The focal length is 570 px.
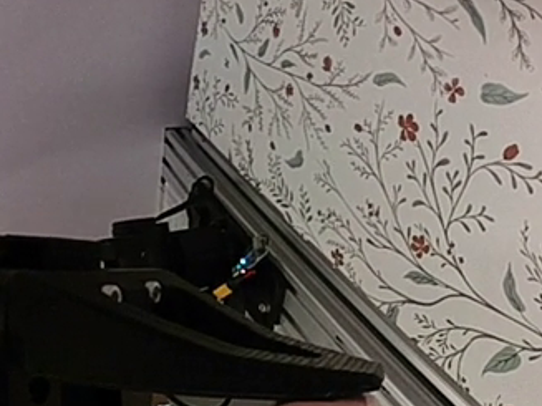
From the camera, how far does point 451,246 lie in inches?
13.23

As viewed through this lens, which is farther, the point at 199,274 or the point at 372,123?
the point at 199,274

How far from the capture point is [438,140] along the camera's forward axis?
13.15 inches

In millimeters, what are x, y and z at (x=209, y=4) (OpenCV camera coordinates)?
(-69, -214, 587)

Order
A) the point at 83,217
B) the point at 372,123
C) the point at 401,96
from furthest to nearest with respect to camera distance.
the point at 83,217
the point at 372,123
the point at 401,96

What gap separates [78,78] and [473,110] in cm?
48.2

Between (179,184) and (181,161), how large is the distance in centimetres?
3.0

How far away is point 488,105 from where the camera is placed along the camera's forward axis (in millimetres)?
298

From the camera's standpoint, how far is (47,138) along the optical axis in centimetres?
65.5

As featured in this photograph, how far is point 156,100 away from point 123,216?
0.174 meters

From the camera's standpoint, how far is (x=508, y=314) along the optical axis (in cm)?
30.1

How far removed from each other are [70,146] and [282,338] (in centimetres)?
60.4

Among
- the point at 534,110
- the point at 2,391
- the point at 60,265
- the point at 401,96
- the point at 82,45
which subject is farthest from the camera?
the point at 82,45

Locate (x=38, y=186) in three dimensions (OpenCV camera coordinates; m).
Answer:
(-0.296, -0.019, 0.683)

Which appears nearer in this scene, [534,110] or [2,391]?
[2,391]

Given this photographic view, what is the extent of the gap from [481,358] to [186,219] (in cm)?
41.2

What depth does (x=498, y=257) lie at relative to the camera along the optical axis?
0.305 meters

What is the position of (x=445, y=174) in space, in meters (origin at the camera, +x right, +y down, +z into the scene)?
(0.106, -0.017, 0.334)

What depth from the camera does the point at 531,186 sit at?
0.280 meters

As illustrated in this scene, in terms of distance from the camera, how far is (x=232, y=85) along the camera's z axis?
55.9 cm

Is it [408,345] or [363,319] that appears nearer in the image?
[408,345]

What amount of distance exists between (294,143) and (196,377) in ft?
1.232

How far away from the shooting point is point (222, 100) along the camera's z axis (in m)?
0.581
